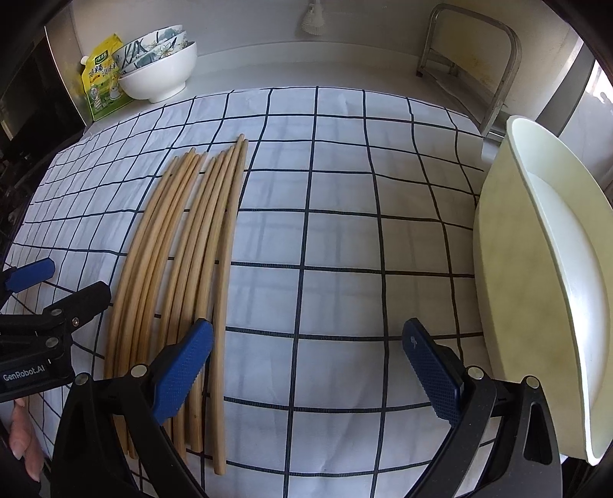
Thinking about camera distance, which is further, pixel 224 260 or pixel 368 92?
pixel 368 92

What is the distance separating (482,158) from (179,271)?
0.289 meters

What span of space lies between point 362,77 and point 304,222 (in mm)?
286

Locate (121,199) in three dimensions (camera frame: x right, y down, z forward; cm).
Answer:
(-17.0, -5.6, 15.9)

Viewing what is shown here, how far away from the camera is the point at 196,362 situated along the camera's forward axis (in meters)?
0.089

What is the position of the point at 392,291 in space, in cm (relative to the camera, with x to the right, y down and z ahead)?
(4.7, 1.7, 12.6)

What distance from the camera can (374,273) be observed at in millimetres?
131

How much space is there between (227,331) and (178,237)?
0.071 metres

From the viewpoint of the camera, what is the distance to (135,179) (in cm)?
16.9

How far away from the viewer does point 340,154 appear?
0.571ft

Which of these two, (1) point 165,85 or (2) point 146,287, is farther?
(1) point 165,85

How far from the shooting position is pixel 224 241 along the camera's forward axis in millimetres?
137

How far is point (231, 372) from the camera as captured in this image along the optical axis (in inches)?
4.24

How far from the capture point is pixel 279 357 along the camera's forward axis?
112mm

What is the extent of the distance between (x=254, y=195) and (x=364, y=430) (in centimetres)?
15.9

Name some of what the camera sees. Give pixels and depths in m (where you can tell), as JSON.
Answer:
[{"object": "metal rack", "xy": [471, 57]}, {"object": "large cream basin", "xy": [510, 269], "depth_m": 0.080}]

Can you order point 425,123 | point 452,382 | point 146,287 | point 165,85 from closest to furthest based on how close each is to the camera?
point 452,382
point 146,287
point 425,123
point 165,85

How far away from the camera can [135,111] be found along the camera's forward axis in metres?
0.253
